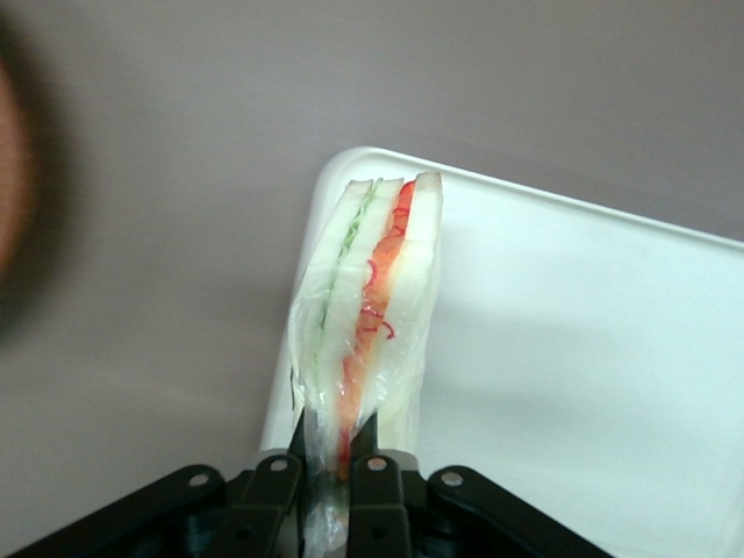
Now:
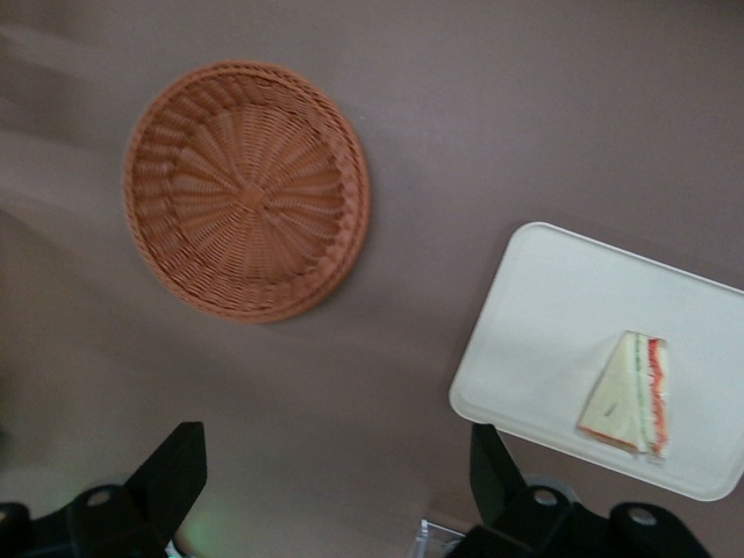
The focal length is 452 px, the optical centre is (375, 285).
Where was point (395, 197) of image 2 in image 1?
[113, 129]
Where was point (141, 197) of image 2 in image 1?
out of view
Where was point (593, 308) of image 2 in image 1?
[485, 295]
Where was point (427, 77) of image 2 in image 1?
out of view
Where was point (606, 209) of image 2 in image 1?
[483, 120]
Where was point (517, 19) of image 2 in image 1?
out of view
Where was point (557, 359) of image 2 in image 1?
[437, 389]
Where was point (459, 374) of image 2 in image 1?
[277, 433]
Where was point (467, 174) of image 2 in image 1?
[235, 77]
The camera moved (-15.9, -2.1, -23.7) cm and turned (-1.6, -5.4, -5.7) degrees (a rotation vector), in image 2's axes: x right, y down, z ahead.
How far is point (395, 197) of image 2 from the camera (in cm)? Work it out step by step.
Same point in image 1: (113, 129)
Lens distortion: small
With the camera's turn undone = (113, 129) rotated by (1.6, 5.4, 5.7) degrees = (181, 100)
Parallax in x = 181 - 395 = -214 px
Pixels from centre = 181 - 375 = -194 px
Depth = (focal length * move right - pixels from centre * move ahead) / parallax = (452 * (-15.9) - (-194) * (-23.7)) / (-214) = (-7186.8 - 4597.8) / (-214) = -11784.6 / (-214) = 55.1 cm
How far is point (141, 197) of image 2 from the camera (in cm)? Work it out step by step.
Same point in image 1: out of view, so can't triangulate
Estimated depth: about 53.7 cm
